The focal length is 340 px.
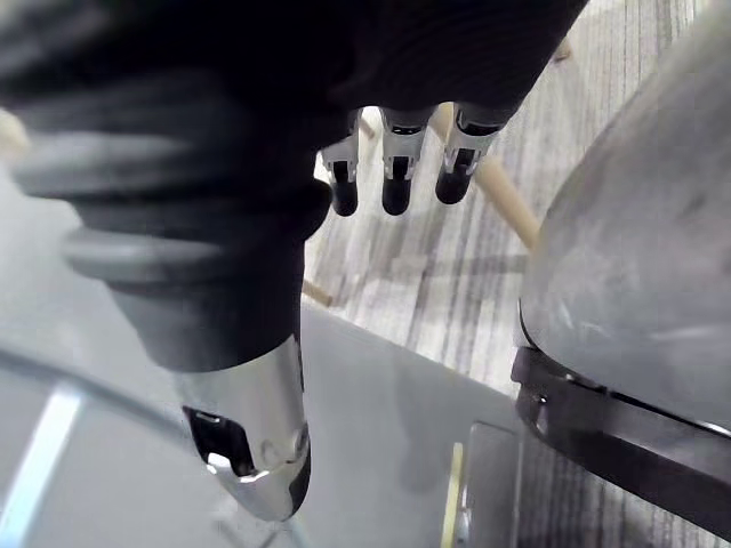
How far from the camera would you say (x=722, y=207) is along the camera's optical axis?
0.088m

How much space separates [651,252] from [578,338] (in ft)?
0.107

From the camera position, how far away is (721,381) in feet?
0.188

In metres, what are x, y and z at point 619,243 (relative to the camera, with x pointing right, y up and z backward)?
(0.083, 0.013, -0.108)

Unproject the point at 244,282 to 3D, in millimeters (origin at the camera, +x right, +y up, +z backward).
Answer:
(-17, 1, -53)

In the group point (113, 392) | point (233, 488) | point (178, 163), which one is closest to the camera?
point (178, 163)

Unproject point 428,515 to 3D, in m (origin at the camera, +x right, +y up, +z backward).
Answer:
(0.046, -0.145, -0.217)

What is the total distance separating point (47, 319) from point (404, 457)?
0.626 ft

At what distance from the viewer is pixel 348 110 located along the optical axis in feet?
0.200

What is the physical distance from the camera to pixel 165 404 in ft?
0.407

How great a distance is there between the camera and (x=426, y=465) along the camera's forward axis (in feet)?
0.738

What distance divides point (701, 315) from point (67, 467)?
17.9 centimetres

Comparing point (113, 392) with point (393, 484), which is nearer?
point (113, 392)

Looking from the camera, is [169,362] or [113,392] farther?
[113,392]

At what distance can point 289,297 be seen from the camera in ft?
0.205

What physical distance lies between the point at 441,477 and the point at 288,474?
19.4 centimetres

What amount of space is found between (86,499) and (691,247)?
0.187 metres

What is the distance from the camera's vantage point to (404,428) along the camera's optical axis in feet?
0.719

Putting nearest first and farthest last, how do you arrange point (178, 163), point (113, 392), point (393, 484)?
point (178, 163) → point (113, 392) → point (393, 484)

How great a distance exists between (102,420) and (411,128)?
150 mm

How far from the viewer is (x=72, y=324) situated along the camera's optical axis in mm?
123

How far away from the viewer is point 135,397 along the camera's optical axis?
11.7 centimetres

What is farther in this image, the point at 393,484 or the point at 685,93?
the point at 393,484
